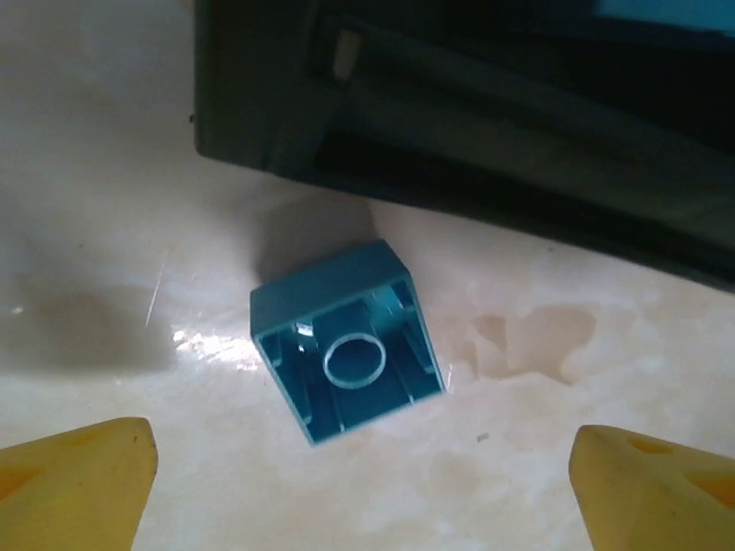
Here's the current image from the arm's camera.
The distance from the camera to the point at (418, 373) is 4 in.
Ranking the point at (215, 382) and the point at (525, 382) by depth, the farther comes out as the point at (525, 382).
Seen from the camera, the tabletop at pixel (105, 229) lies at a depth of 4 in.
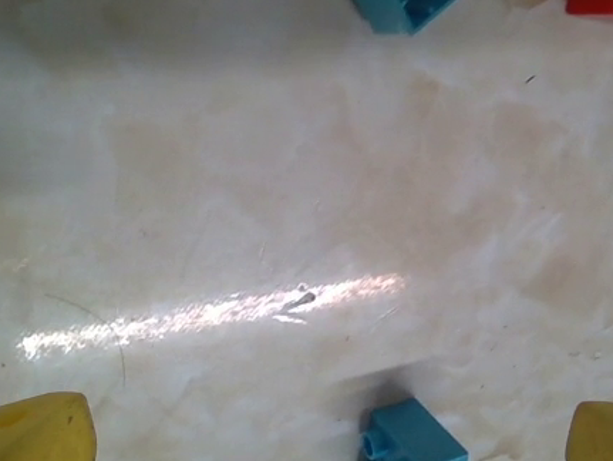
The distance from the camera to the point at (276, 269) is 7 in.
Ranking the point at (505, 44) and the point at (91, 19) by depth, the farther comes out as the point at (505, 44).
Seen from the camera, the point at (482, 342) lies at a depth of 8 in.
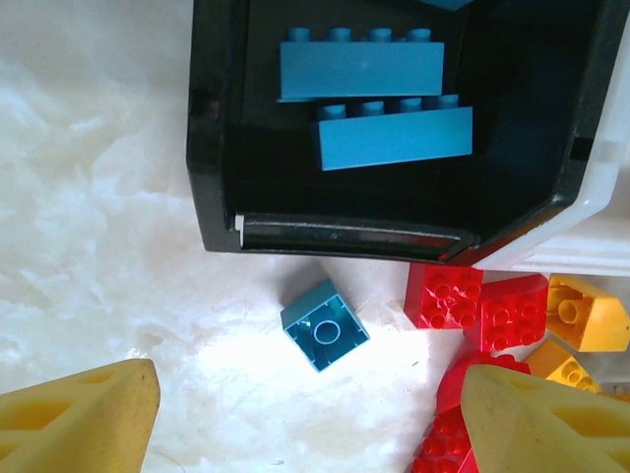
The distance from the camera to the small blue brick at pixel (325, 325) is 8 in.
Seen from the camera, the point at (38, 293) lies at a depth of 7 in.
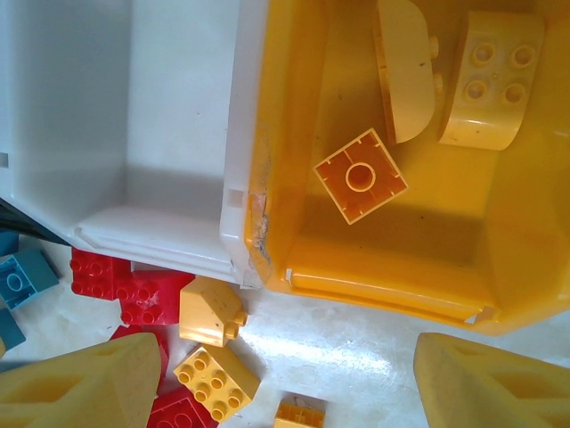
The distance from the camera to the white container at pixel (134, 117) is 9 in.
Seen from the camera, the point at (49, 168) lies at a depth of 7 in.
